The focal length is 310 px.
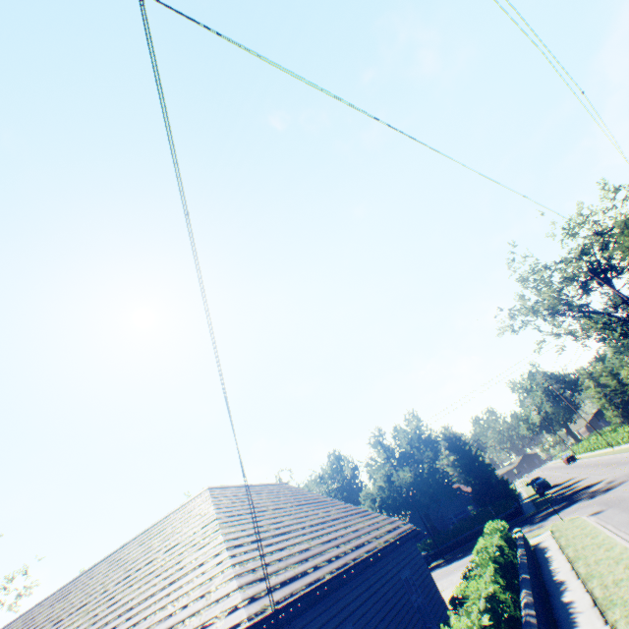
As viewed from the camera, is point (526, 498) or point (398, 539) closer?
point (398, 539)

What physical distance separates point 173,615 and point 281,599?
8.36ft

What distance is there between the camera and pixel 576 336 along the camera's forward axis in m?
37.6

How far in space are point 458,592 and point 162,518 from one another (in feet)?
36.6

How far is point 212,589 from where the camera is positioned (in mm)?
6246

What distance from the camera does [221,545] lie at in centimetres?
755

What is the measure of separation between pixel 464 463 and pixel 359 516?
97.1 feet

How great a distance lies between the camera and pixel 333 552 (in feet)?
27.5

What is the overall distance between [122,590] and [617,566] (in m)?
15.3

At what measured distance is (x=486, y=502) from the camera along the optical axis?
108 ft

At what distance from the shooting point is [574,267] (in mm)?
34156

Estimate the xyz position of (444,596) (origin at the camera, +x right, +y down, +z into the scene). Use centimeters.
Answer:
(743, 1606, 1794)

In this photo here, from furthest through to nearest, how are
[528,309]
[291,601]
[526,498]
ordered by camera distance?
[526,498]
[528,309]
[291,601]

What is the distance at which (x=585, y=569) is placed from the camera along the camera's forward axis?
11008 mm

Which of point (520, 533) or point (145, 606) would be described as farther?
point (520, 533)

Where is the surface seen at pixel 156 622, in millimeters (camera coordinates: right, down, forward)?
(-3290, 6425, 6559)

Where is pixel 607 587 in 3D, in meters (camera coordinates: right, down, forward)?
(8.45, 7.85, 9.05)

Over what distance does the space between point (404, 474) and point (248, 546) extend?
31.8 m

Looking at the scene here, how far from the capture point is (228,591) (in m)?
5.85

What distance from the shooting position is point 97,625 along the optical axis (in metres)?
8.34

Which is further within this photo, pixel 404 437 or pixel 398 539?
pixel 404 437

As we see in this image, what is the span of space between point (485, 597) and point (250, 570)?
559 centimetres

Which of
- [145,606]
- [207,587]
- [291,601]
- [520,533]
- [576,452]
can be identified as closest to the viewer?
[291,601]
